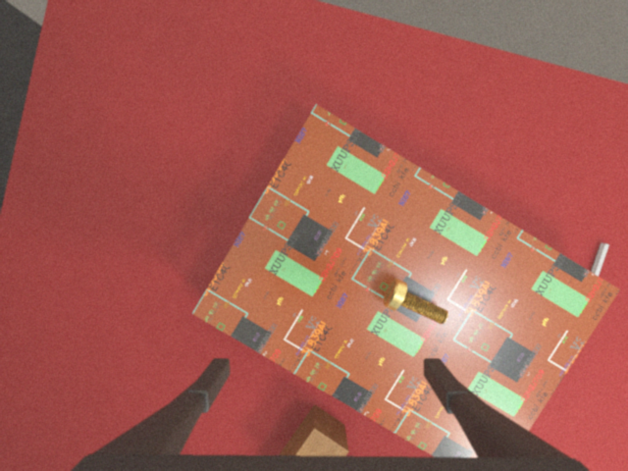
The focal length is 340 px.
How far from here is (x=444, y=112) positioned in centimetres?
24.9

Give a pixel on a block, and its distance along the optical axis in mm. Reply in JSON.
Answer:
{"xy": [318, 436], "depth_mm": 229}

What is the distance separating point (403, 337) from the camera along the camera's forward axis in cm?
22.1

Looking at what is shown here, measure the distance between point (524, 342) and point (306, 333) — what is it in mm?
142

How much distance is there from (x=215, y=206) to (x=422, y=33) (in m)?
0.197

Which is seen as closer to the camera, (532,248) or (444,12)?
(532,248)

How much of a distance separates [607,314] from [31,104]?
457mm

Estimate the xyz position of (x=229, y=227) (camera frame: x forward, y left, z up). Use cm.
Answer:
(25.4, 6.3, 0.6)

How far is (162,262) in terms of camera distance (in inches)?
10.04

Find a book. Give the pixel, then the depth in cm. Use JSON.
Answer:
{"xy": [422, 237], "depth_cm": 21.8}

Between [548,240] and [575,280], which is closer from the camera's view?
[575,280]

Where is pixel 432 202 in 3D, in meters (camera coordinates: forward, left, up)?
(0.217, -0.076, 0.021)

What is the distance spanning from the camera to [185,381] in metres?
0.259

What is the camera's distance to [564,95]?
0.248m

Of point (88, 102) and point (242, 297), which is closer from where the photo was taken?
point (242, 297)

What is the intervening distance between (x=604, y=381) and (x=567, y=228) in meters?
0.121

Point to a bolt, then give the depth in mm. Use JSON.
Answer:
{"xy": [412, 302], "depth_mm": 206}

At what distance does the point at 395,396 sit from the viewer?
0.730 feet

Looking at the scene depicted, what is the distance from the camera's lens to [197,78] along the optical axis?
249 mm

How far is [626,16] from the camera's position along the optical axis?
89.3 centimetres
